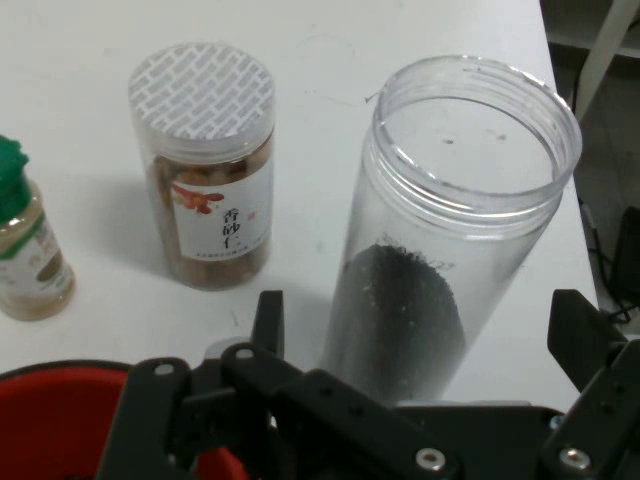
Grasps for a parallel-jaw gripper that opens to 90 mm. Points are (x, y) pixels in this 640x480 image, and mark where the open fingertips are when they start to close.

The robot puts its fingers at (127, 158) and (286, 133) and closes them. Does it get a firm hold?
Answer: Yes

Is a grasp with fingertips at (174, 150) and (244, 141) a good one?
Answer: No

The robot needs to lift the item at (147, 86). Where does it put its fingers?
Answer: [[114, 145], [296, 132]]

